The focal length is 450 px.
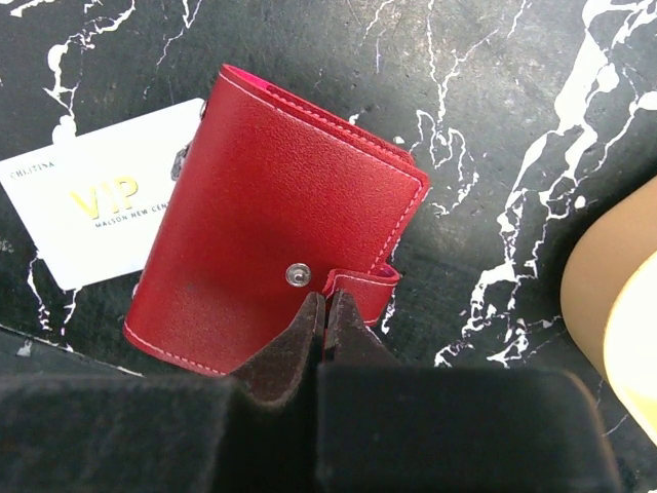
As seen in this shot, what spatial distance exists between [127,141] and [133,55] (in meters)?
0.03

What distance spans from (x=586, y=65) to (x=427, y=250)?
8.3 cm

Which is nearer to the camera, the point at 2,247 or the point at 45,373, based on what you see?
the point at 2,247

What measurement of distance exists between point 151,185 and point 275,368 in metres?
0.11

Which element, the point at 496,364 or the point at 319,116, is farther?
the point at 496,364

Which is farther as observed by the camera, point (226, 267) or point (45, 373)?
point (45, 373)

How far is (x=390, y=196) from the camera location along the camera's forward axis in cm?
14.3

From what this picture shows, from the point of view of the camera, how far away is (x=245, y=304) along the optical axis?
15.6 cm

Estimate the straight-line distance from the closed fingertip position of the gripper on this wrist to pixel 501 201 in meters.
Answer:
0.07

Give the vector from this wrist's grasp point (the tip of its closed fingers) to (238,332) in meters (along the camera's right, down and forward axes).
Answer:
(-0.032, 0.011, 0.010)

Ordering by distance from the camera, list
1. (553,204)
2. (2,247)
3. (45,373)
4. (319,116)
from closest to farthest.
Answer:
1. (319,116)
2. (553,204)
3. (2,247)
4. (45,373)

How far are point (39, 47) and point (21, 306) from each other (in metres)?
0.10

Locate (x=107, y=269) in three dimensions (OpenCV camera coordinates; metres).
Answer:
(-0.088, 0.009, 0.182)

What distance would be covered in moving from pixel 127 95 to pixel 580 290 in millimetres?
171

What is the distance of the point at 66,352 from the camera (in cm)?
20.0

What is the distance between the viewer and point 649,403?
17.1 cm

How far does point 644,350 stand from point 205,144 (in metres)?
0.19

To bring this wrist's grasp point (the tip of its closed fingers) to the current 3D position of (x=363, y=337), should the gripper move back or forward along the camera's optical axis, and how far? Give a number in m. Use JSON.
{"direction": "back", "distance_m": 0.049}

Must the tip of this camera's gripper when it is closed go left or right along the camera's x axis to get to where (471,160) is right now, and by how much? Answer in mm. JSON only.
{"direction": "right", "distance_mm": 51}

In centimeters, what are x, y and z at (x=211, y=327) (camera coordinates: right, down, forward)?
(-4.1, 2.8, 15.9)

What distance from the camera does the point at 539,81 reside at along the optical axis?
14.8cm

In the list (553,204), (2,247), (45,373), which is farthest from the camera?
(45,373)

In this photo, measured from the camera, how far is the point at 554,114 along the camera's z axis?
0.496 feet

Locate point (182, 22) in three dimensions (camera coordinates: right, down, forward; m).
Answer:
(-0.048, -0.074, 0.150)

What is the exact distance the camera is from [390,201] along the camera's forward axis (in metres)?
0.14

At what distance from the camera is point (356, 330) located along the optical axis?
10.5cm

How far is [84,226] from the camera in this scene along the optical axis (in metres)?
0.18
